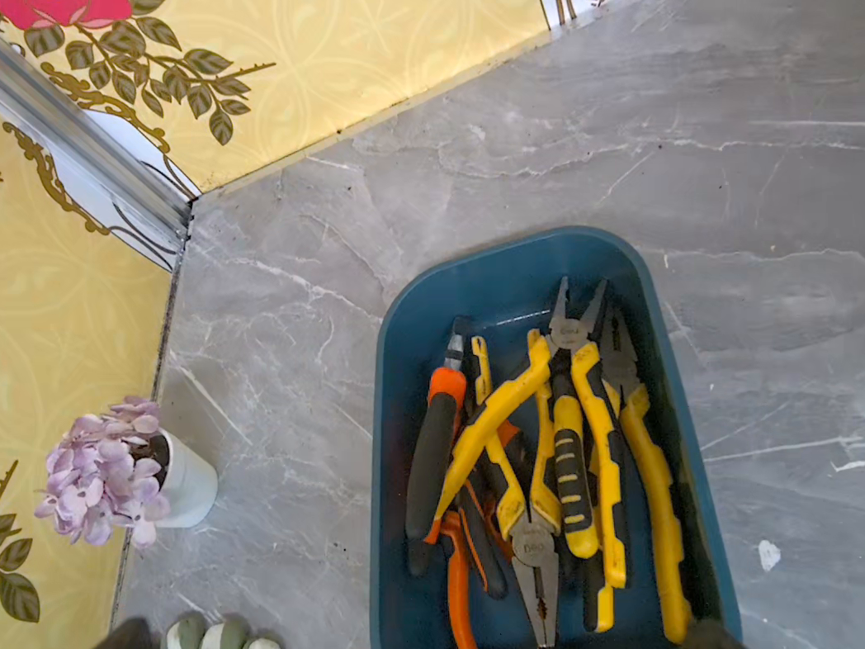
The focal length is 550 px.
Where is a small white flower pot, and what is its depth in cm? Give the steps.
Location: (191, 475)
Endpoints: (184, 528), (191, 448)
Apparent span = √((191 - 184)² + (528 - 448)²) = 80 px
Actual span ≈ 5.9 cm
Depth = focal length × actual span / apparent span = 550 × 5.9 / 80 = 40.6 cm
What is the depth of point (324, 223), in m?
0.53
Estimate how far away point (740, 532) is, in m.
0.28
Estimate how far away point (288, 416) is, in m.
0.45
